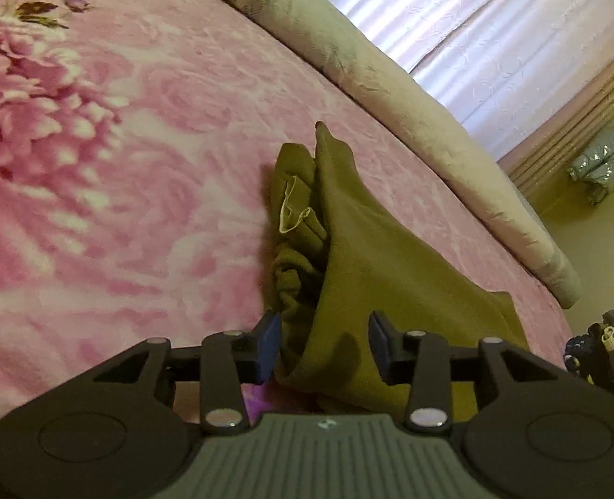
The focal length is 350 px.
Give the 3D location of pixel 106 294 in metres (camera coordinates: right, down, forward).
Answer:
(-0.083, 0.019, 0.126)

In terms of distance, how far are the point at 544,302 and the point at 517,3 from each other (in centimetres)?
163.1

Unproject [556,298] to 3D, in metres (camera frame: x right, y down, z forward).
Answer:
(0.902, 0.190, 1.031)

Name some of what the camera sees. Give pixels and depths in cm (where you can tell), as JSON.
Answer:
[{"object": "olive garment", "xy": [380, 253]}, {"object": "pink blanket", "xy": [99, 178], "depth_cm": 15.5}]

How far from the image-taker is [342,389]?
146mm

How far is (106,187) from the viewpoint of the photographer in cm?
15.5

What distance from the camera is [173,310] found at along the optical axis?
145 millimetres

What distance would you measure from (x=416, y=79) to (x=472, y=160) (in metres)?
1.16

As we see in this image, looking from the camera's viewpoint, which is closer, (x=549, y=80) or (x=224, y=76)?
(x=224, y=76)

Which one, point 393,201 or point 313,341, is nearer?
point 313,341

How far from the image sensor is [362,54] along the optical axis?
665mm

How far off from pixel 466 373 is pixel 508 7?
6.915 ft

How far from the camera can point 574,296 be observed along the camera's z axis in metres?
1.04

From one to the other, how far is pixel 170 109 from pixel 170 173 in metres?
0.07

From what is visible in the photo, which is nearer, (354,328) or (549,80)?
(354,328)

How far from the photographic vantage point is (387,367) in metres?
0.10

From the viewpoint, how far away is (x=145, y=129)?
0.20m

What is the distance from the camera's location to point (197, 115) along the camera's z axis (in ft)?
0.83
